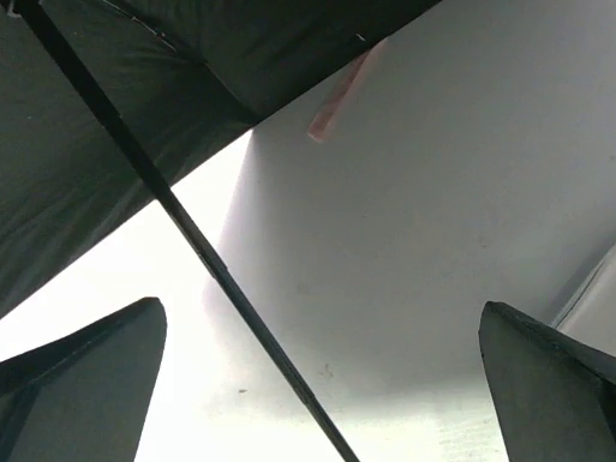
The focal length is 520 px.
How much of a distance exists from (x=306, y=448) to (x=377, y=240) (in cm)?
19.9

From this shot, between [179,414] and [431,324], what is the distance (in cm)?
36.5

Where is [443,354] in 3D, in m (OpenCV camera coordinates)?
(0.104, 0.095, 0.393)

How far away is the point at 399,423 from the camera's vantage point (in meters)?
0.401

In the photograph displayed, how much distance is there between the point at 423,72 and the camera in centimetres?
51.3

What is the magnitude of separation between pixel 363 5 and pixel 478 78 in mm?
161

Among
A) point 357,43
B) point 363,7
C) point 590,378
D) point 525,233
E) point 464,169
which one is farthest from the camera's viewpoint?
point 357,43

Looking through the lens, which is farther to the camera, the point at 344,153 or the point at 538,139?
the point at 344,153

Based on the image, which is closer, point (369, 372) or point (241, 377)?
point (369, 372)

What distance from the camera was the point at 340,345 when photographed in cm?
47.4

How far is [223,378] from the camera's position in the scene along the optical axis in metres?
0.587

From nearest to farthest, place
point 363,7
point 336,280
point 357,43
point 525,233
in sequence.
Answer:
point 525,233
point 336,280
point 363,7
point 357,43

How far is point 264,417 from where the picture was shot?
517mm

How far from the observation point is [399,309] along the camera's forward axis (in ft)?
1.439

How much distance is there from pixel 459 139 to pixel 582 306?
187mm

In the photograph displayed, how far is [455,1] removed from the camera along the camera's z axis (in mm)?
513

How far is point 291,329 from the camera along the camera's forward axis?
0.533m

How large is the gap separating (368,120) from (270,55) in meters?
0.130

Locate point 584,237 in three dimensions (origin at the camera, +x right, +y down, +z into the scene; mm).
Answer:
(188, 4, 344)

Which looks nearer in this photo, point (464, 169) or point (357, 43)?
point (464, 169)

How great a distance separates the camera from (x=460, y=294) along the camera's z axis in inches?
15.73

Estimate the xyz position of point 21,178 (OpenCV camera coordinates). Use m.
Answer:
(-0.266, -0.049, 0.495)

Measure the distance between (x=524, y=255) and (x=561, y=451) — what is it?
29.9 cm
